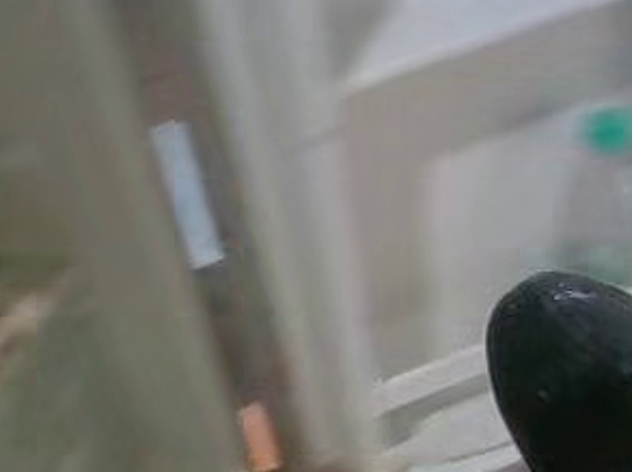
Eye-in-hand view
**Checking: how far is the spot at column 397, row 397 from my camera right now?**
That's 24.4 inches.

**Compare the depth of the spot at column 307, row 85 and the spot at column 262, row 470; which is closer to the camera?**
The spot at column 307, row 85 is nearer.

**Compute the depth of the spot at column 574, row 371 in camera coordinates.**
About 3.5 inches.

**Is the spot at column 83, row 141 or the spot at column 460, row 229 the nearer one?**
The spot at column 83, row 141 is nearer the lens.

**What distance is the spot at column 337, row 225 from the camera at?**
21.2 inches or so.

